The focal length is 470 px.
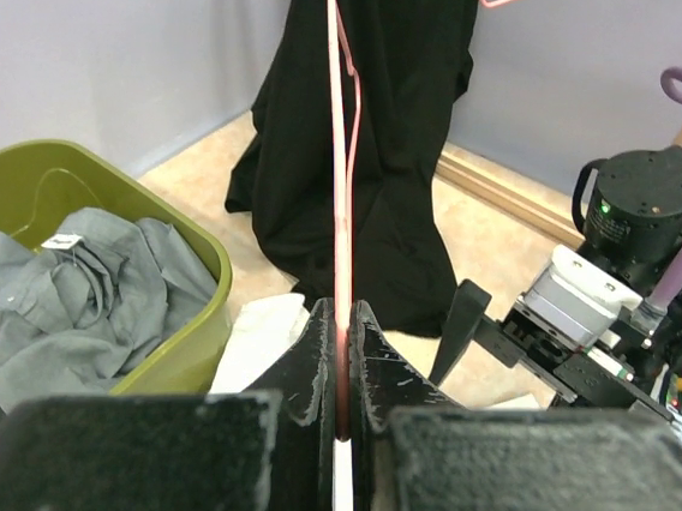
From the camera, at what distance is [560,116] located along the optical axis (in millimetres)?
747

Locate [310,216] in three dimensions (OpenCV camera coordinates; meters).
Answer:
(-0.044, -0.057, 0.680)

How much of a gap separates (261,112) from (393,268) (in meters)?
0.266

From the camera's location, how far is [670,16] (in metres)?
0.594

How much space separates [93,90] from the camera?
699 mm

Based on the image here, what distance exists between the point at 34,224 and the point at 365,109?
0.472 m

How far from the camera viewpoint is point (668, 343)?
0.450m

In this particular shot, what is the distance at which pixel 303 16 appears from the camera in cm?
44.7

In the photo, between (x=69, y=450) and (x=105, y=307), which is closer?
(x=69, y=450)

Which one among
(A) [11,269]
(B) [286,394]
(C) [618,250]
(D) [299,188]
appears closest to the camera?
(B) [286,394]

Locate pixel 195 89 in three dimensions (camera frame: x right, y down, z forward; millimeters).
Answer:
(-264, -301, 844)

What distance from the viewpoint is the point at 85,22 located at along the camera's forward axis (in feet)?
2.111

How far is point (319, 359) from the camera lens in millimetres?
97

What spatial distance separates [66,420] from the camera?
33 mm

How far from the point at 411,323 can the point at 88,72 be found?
23.04 inches

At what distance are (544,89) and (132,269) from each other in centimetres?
66.2

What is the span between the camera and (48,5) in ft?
1.965

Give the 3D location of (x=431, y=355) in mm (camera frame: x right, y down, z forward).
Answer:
(112, 123, 577)

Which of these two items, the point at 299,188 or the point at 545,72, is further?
the point at 545,72

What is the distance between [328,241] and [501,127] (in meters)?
0.392

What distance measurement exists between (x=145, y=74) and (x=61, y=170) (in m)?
0.240

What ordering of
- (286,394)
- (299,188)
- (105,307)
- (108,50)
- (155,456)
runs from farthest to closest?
(108,50) → (299,188) → (105,307) → (286,394) → (155,456)

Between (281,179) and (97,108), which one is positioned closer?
(281,179)
